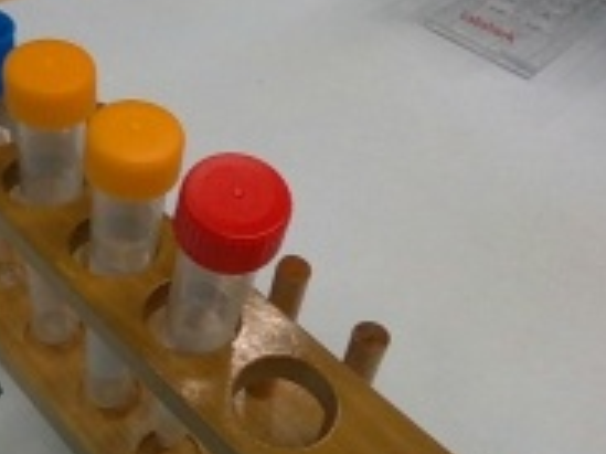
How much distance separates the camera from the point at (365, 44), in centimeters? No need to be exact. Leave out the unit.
44
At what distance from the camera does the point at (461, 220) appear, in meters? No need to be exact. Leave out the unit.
0.34
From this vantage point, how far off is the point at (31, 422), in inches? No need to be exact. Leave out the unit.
9
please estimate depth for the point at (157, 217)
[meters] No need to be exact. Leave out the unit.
0.16
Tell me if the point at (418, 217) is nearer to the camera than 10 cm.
no
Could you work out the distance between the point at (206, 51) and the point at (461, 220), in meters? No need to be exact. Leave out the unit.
0.17
